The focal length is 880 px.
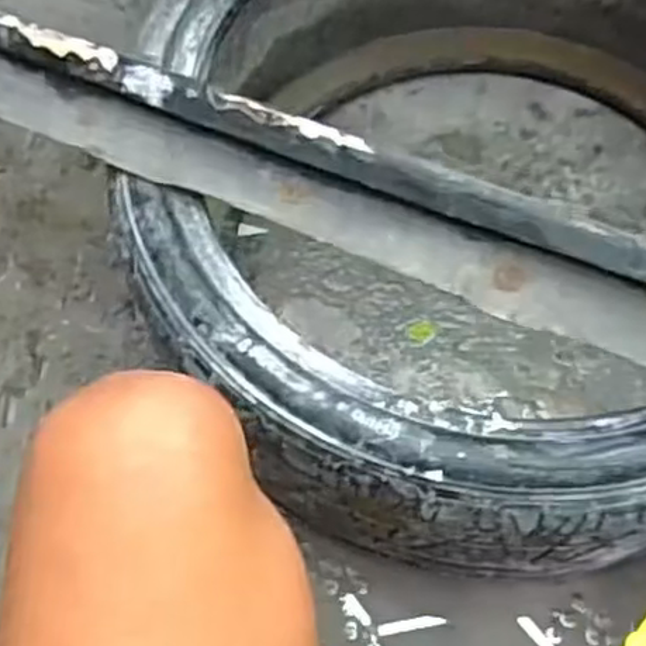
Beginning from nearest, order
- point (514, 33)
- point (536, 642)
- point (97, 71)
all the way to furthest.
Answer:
point (97, 71), point (536, 642), point (514, 33)

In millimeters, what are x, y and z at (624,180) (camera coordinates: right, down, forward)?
(321, -151, 929)

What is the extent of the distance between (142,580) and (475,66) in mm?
746

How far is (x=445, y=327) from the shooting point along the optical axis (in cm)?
86.8

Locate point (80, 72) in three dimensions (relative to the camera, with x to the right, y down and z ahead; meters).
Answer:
(-0.177, -0.183, 0.673)

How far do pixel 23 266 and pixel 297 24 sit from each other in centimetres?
37.4

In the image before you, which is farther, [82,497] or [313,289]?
[313,289]

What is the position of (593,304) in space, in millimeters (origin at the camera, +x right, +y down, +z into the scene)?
(177, -12, 568)

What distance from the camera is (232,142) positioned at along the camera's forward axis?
25.70 inches

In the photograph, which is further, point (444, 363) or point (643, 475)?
point (444, 363)

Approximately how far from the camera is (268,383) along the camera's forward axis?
583 mm

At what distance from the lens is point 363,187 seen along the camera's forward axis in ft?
2.01

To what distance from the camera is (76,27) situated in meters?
1.06

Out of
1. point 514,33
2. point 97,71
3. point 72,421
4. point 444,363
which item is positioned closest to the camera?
point 72,421

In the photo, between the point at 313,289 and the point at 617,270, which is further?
the point at 313,289

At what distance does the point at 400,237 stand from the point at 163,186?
17.8cm

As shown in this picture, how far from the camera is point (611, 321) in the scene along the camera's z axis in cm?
56.4

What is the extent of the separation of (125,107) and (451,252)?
0.28 metres

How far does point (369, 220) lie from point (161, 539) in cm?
30.6

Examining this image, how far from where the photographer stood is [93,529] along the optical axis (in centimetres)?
36.7

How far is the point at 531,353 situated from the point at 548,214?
1.007 feet

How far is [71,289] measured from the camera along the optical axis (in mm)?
904

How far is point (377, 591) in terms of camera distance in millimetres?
769
